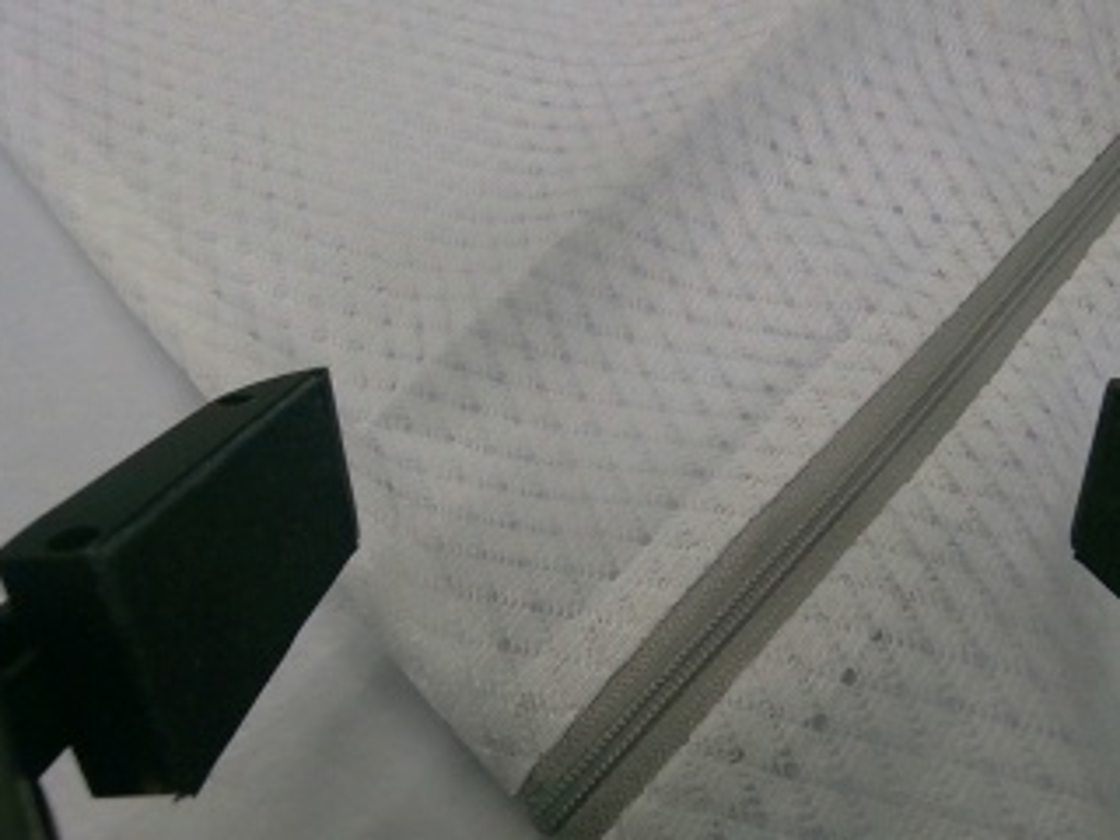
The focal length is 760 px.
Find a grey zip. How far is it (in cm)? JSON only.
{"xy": [663, 691], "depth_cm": 11.3}
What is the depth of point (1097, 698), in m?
0.114
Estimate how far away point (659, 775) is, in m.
0.108
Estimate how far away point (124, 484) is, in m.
0.064
